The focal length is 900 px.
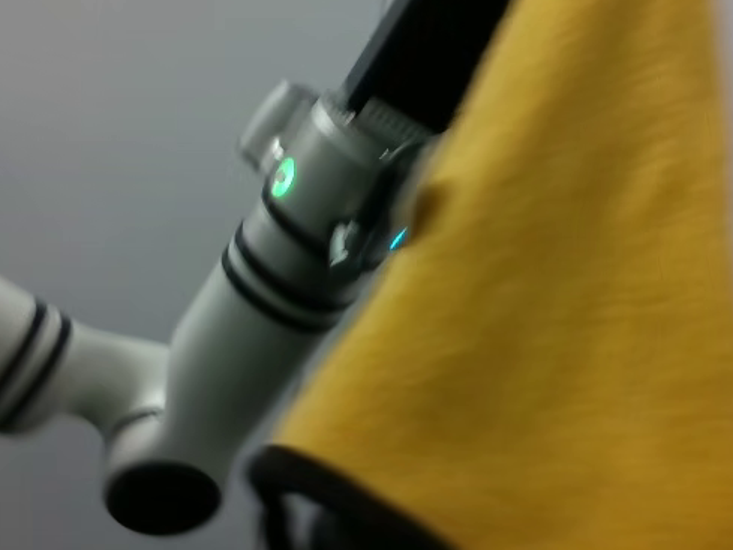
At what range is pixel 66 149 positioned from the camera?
640 mm

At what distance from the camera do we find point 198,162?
0.658 meters

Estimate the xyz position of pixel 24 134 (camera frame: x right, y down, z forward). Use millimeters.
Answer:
(-234, -96, 636)

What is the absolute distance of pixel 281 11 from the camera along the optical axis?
0.678m

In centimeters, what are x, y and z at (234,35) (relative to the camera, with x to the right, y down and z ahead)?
(-9.5, -17.4, 66.9)

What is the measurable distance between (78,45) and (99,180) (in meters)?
0.094

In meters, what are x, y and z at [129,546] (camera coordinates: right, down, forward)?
(-0.167, 0.192, 0.641)

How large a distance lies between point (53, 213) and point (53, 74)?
96 mm

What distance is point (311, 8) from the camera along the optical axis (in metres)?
0.683

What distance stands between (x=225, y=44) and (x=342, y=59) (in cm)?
8.6

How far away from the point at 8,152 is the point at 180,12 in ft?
0.509

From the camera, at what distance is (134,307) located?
0.645m

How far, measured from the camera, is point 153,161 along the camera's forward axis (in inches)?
25.66

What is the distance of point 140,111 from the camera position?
0.652 metres

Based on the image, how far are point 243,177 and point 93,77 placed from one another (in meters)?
0.123

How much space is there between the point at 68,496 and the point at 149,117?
272 mm

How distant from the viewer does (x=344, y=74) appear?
2.246 ft

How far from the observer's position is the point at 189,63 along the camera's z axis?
2.166ft
